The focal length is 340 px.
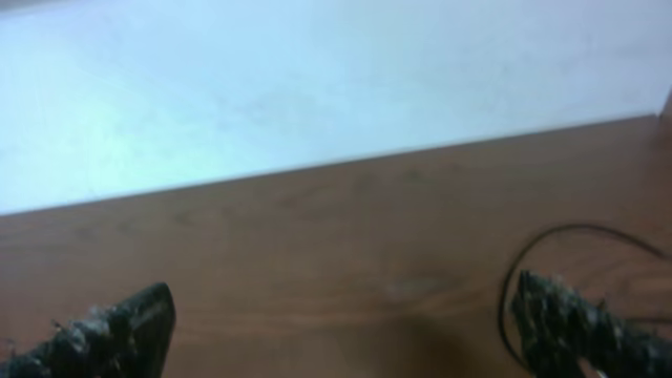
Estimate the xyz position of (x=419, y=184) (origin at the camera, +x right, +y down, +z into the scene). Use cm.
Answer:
(14.2, -0.5, 55.9)

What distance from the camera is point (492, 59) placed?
54.1 cm

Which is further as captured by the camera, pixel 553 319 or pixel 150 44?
pixel 150 44

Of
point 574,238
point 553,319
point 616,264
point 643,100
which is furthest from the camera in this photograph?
point 643,100

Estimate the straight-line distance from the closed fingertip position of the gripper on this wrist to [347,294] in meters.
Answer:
0.34

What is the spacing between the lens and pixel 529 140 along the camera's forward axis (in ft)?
1.98

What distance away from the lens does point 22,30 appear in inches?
20.78

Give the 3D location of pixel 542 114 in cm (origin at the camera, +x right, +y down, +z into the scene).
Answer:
(37.1, -12.8, 59.9)

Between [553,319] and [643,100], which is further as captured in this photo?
[643,100]

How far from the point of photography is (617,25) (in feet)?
1.68

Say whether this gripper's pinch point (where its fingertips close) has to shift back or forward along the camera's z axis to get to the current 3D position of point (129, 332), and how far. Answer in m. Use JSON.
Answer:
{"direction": "back", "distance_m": 0.020}

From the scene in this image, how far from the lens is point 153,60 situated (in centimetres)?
54.6

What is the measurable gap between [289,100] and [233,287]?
0.32m

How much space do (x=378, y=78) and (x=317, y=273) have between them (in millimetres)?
326

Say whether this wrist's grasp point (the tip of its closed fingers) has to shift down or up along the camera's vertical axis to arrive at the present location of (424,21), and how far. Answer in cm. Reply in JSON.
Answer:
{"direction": "up", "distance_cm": 28.4}

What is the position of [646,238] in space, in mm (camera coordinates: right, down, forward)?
(376, 62, 405)

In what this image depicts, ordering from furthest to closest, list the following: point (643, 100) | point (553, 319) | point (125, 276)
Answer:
1. point (643, 100)
2. point (125, 276)
3. point (553, 319)

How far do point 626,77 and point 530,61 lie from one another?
0.17 meters

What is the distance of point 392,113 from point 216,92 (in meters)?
0.30

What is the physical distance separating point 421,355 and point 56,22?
691 millimetres

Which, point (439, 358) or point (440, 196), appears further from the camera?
point (440, 196)

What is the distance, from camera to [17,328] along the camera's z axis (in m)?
0.46

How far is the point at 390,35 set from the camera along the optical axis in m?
0.52

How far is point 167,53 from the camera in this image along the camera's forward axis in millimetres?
539

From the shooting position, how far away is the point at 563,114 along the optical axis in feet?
1.97

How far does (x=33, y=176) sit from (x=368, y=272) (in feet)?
2.35

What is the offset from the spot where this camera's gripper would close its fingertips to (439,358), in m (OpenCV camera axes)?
(0.107, 0.136, 0.244)
